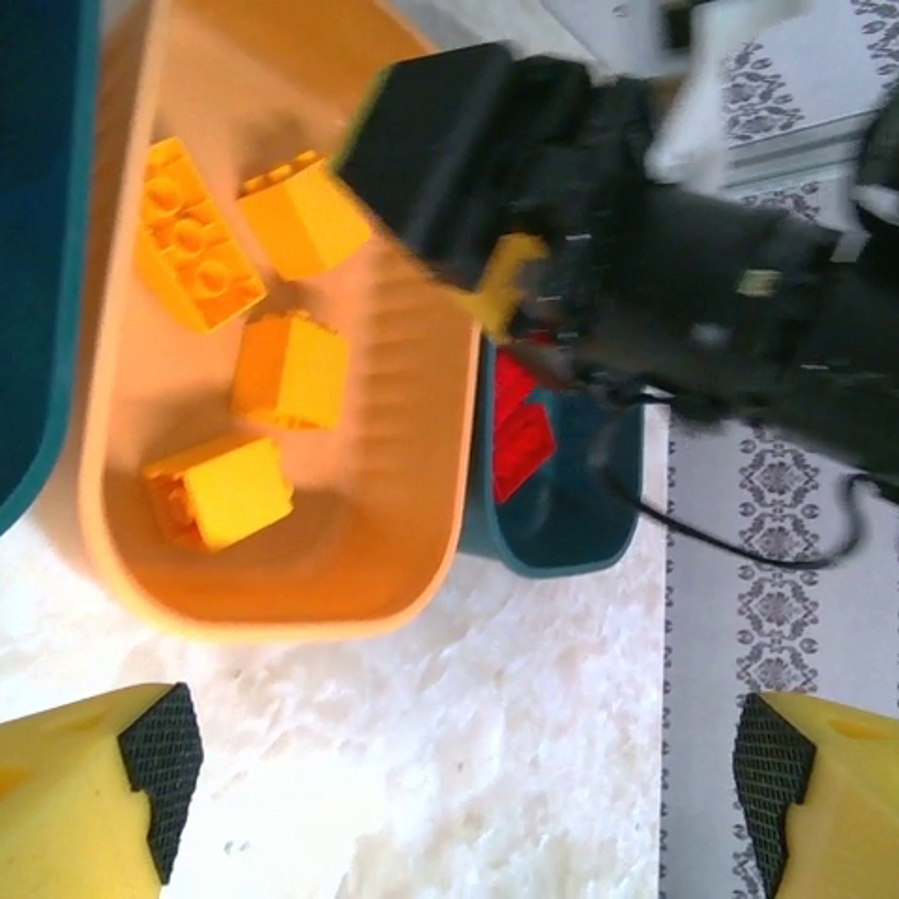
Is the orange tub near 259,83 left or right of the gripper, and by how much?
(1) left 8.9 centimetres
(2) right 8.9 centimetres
(1) left 8.9 centimetres
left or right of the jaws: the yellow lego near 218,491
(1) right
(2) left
(2) left
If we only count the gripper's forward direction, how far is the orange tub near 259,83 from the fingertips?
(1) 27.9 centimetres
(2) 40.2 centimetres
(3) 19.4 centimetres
(1) 27.9 centimetres
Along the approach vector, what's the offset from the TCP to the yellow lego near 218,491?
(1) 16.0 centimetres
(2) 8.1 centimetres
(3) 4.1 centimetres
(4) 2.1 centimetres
(1) 16.0 centimetres
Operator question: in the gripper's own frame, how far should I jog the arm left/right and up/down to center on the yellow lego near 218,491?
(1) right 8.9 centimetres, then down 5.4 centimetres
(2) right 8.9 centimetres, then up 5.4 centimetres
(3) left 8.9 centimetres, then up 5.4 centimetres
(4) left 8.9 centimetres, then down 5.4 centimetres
(4) left 8.9 centimetres, then down 5.4 centimetres
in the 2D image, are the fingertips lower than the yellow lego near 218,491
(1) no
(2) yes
(2) yes
